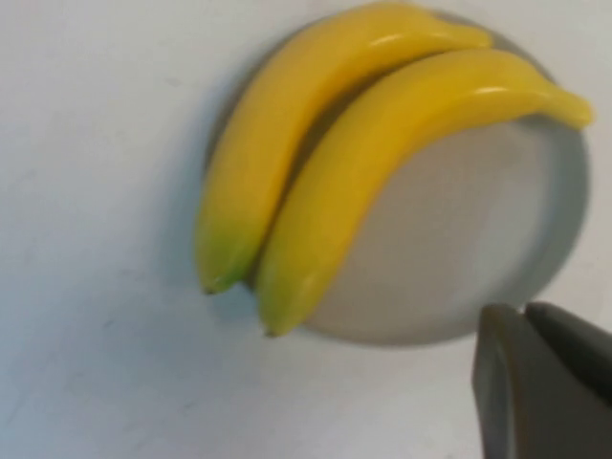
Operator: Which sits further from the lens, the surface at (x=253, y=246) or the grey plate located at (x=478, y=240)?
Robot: The grey plate located at (x=478, y=240).
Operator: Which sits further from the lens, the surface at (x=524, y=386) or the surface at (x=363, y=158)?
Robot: The surface at (x=363, y=158).
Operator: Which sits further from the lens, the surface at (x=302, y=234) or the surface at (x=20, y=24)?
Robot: The surface at (x=20, y=24).
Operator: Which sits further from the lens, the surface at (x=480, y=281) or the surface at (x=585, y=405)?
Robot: The surface at (x=480, y=281).
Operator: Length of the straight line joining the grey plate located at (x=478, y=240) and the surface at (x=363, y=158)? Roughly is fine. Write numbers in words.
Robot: Eight centimetres.
